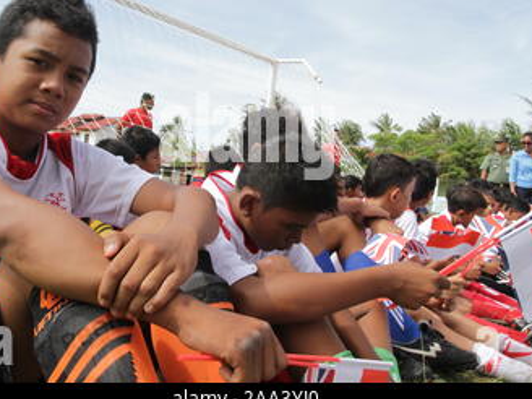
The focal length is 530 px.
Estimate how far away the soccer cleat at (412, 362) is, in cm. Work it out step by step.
Opposite edges: (394, 348), (435, 379)
Real size: about 23.3 cm
Size in pixels = sqrt((435 - 394)^2 + (379 - 348)^2) = 51 px
Depth = focal length * real size / size in pixels = 530 * 23.3 / 51 = 242.1 cm
